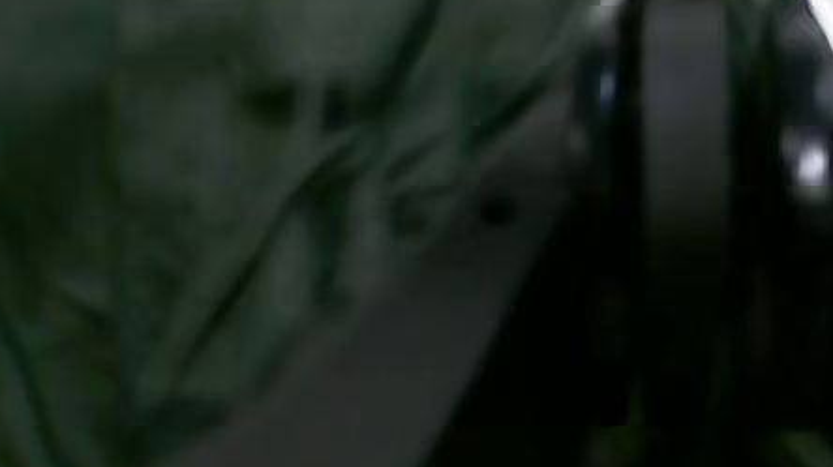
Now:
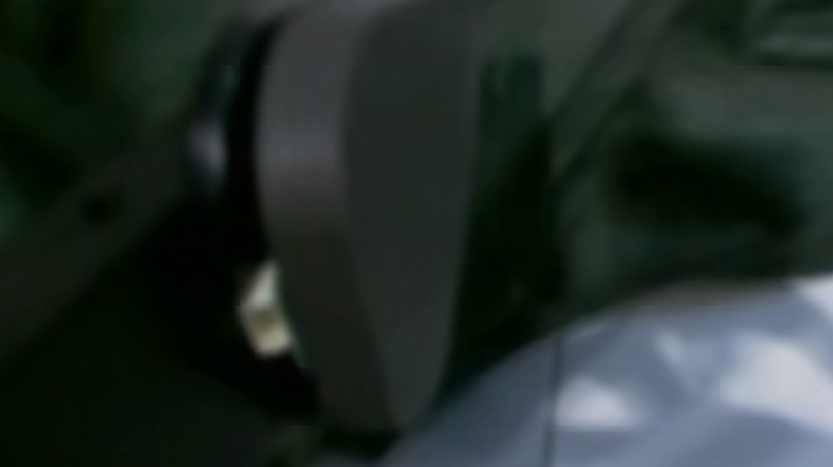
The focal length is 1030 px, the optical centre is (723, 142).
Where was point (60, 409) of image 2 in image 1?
on the gripper
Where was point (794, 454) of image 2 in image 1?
out of view
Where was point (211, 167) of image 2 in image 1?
on the gripper
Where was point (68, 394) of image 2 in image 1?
on the gripper
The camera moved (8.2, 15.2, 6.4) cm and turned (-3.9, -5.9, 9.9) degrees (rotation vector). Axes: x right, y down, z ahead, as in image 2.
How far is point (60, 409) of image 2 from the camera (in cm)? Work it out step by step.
Same point in image 1: it moves with the camera, so can't triangulate
Estimated depth ≈ 6.3 cm
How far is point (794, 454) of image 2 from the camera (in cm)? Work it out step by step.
Same point in image 1: out of view, so can't triangulate
Estimated depth ≈ 24.0 cm
